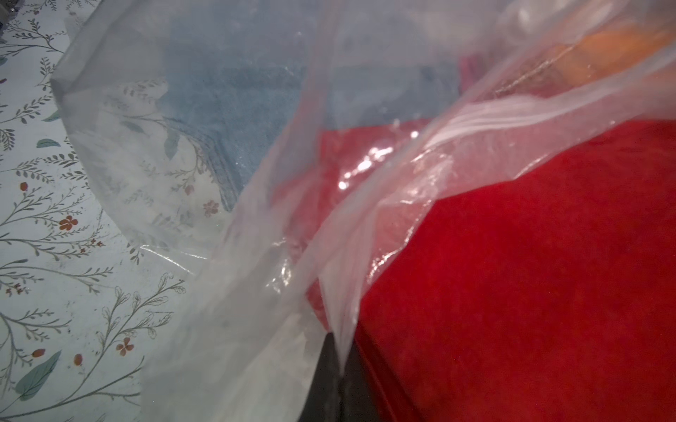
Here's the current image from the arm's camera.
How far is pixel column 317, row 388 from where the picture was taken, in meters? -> Around 0.067 m.
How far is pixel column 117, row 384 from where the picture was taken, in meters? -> Around 0.184 m.
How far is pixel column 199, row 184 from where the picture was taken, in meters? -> Around 0.243 m.
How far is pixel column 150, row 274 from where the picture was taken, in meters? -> Around 0.214 m.
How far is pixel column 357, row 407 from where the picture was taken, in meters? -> Around 0.061 m.
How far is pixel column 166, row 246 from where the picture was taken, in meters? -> Around 0.223 m.
